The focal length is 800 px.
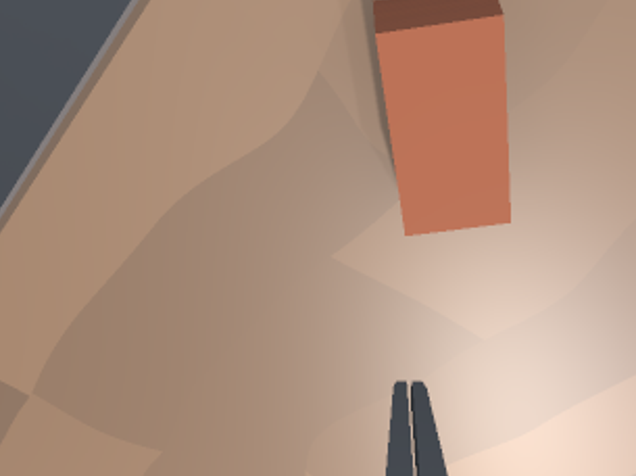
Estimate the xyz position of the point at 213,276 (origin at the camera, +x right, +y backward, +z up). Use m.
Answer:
(-0.031, -0.244, -0.012)

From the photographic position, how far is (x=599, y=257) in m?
0.236

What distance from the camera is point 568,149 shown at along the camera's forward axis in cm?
21.1

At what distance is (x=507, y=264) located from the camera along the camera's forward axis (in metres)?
0.238

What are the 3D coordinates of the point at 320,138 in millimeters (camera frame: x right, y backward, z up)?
(1, -210, 26)

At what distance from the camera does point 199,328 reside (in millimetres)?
259

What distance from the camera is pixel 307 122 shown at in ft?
0.679

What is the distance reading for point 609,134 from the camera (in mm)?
208

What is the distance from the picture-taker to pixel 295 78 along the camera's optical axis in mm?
199

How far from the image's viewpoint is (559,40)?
190mm
